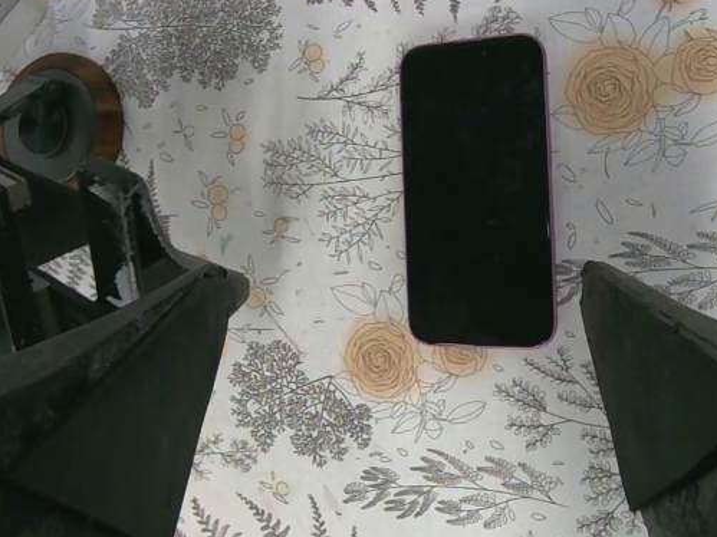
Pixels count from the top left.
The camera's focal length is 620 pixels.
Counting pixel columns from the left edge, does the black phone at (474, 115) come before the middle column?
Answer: no
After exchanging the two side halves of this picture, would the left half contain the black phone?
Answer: yes
